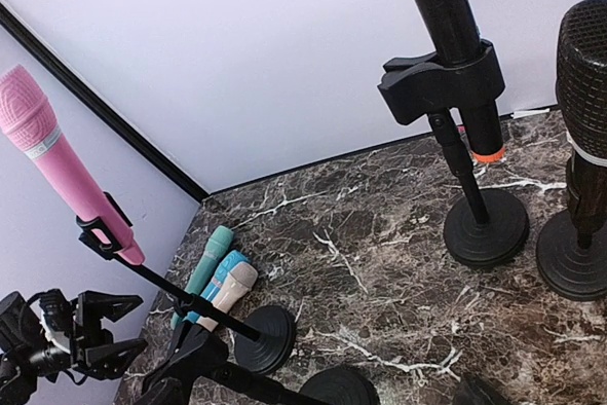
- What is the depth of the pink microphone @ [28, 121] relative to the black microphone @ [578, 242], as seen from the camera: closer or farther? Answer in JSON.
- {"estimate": "closer"}
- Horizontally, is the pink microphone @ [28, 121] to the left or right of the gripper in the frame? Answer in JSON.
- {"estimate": "left"}
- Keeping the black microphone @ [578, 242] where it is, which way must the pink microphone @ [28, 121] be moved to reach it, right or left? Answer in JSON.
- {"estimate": "right"}
